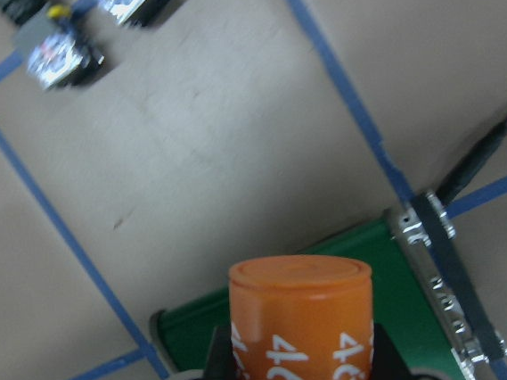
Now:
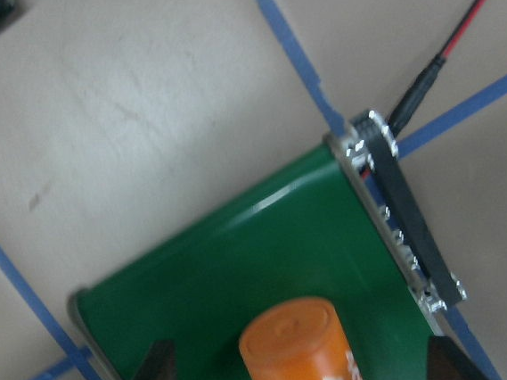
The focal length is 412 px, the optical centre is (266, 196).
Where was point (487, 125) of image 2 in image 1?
out of view
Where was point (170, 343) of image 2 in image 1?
on the gripper
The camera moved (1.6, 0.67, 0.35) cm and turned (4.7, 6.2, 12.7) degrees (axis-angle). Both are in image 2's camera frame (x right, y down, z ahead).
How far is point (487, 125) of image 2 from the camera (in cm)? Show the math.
Same point in image 1: out of view, so can't triangulate
Estimated depth ≈ 27.4 cm
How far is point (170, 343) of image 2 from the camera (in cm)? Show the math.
Same point in image 1: it moves with the camera, so can't triangulate
Estimated depth ≈ 14.3 cm
